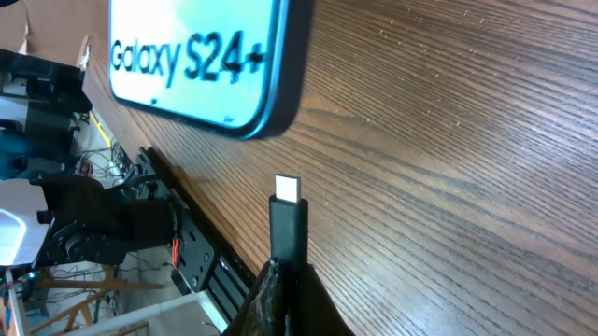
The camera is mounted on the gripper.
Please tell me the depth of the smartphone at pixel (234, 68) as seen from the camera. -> 2.0 inches
